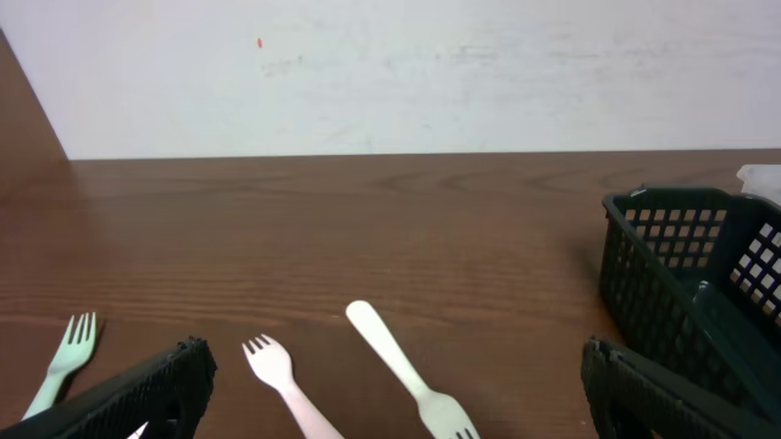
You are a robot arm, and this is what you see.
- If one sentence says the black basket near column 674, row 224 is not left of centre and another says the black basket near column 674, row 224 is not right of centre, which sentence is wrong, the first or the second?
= the second
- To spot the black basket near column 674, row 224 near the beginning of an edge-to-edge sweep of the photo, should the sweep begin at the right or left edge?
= right
